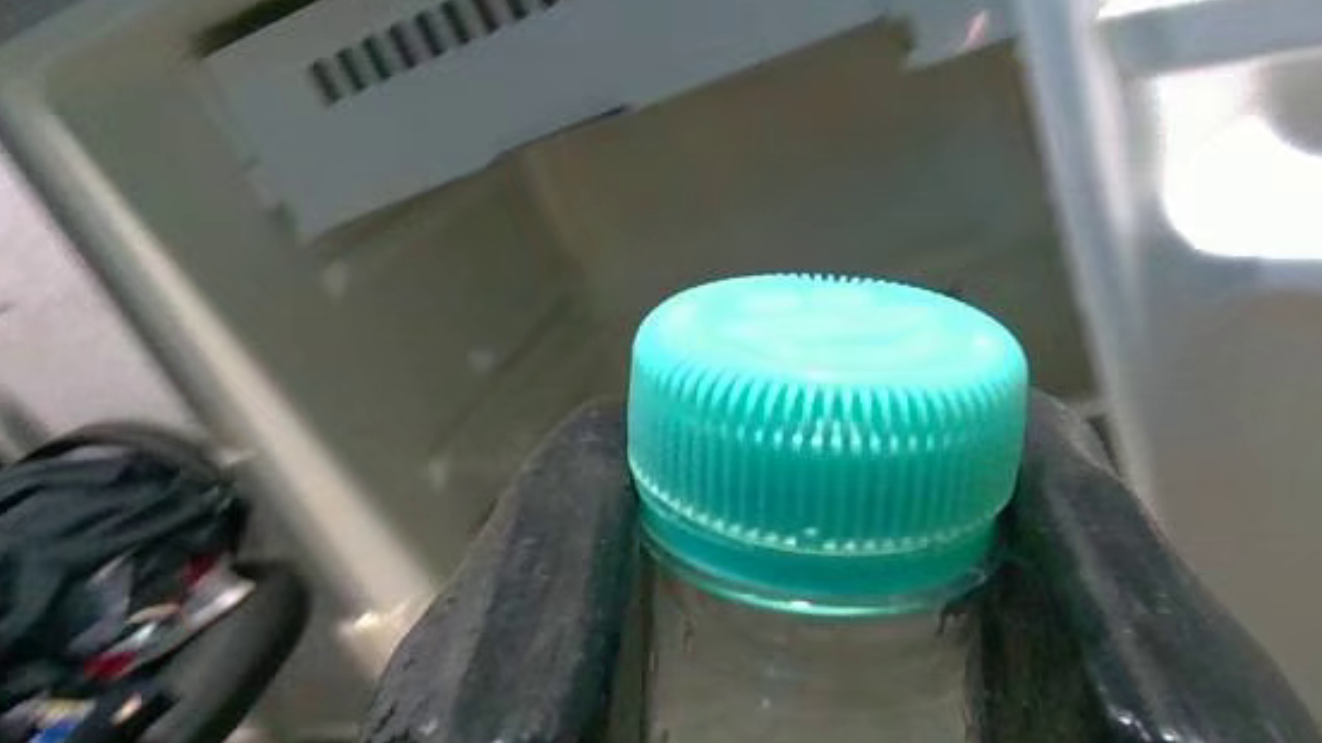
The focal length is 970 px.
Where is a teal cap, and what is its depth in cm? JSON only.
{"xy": [827, 423], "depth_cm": 6.4}
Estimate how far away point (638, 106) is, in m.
0.429
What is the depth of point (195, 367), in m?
0.477
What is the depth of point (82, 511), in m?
1.016
